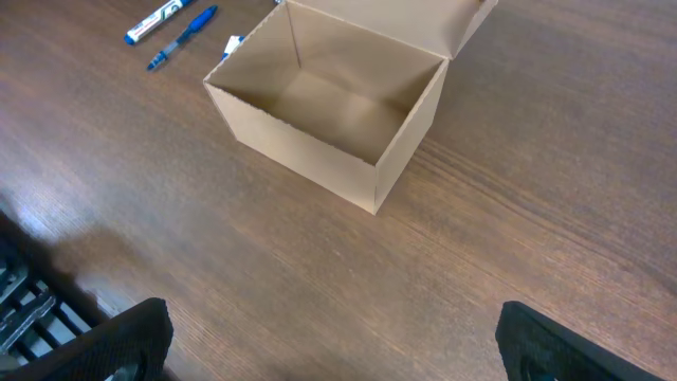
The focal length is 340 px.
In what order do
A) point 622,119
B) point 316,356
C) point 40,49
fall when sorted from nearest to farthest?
point 316,356, point 622,119, point 40,49

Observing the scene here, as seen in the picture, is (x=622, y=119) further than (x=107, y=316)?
Yes

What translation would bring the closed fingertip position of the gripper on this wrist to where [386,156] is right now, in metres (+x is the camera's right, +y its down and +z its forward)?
(0.041, -0.061, 0.181)

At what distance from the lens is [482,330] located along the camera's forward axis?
1.006 feet

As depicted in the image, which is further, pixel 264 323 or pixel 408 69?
pixel 408 69

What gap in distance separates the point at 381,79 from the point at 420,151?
9.2cm

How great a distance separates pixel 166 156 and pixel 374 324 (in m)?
0.312

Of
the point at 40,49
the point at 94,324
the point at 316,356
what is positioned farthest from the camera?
the point at 40,49

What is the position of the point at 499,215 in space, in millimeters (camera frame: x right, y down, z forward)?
(168, 27, 349)

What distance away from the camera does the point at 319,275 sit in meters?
0.341

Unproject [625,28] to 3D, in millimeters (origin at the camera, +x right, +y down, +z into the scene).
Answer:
(371, -206, 435)

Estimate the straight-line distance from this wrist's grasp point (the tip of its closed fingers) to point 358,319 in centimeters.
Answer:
24.4

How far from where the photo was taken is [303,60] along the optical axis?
1.447ft

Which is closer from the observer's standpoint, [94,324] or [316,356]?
[316,356]

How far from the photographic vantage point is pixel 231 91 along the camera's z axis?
0.362m

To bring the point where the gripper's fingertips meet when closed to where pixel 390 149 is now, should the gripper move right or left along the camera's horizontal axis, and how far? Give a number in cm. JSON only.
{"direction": "right", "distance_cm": 4.5}

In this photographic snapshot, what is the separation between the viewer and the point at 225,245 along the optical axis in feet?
1.196

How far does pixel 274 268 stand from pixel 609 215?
1.113ft

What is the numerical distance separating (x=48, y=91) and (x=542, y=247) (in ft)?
2.168

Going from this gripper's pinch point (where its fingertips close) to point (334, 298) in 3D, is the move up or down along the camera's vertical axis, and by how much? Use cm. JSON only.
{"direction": "down", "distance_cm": 7.1}

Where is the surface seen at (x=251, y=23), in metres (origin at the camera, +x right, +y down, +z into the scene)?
(-0.124, -0.244, 0.504)

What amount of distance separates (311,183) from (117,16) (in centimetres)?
44.6

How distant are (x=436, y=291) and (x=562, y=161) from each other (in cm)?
20.0

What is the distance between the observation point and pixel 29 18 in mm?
559

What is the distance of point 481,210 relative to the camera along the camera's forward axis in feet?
1.159

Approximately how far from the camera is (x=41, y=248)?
385 mm

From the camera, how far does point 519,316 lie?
0.084 meters
